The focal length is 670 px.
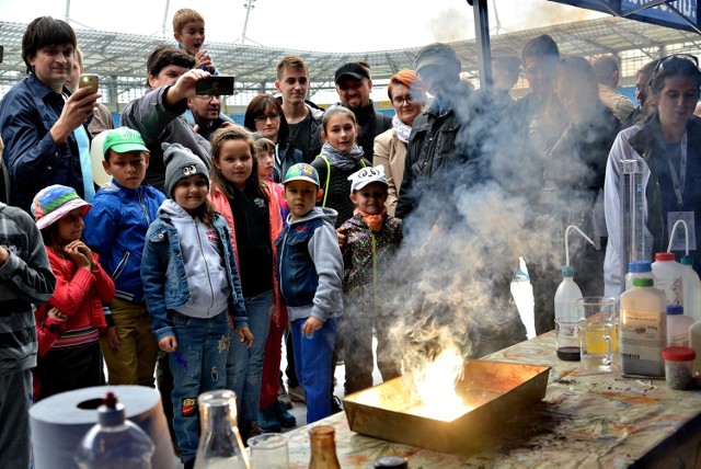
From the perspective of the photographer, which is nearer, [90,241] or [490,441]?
[490,441]

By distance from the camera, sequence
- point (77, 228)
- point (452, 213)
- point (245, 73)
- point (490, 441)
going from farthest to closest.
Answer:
point (245, 73) > point (452, 213) > point (77, 228) > point (490, 441)

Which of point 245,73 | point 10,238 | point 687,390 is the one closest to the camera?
point 687,390

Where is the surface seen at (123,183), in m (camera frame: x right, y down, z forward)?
(-1.06, -0.24, 3.14)

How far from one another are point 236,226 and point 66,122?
3.09 ft

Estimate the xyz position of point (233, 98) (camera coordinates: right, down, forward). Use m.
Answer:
(-4.66, -5.44, 26.94)

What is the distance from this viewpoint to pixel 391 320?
144 inches

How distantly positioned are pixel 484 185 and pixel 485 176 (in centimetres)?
5

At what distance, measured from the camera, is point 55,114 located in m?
3.12

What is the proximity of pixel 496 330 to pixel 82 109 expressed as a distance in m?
2.60

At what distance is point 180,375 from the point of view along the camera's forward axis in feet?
9.71

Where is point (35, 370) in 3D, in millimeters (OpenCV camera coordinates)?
(-1328, 575, 2846)

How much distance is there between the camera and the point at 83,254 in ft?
9.39

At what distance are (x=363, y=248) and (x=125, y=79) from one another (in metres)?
27.5

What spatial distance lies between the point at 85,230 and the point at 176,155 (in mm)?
532

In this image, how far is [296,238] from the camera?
343 centimetres

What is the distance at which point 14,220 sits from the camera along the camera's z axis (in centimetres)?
249

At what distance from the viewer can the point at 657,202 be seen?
3.04 m

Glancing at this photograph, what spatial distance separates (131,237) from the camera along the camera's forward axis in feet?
10.2

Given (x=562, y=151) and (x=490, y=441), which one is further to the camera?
(x=562, y=151)

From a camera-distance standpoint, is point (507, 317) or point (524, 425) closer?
point (524, 425)

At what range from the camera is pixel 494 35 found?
162 inches

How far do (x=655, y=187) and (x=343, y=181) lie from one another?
5.62ft
